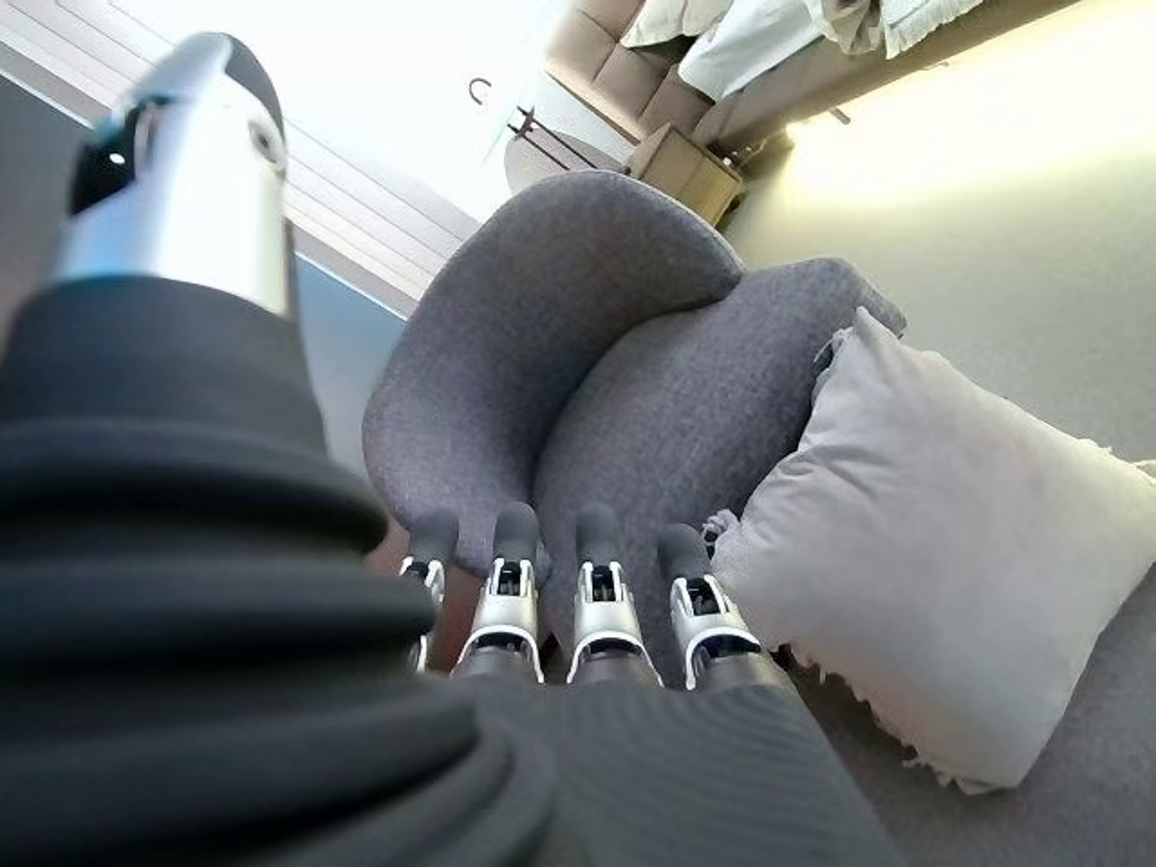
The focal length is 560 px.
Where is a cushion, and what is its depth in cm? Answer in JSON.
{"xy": [945, 550], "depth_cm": 58.3}
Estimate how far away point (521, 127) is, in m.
2.11
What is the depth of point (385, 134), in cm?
207.1
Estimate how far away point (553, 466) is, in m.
1.11
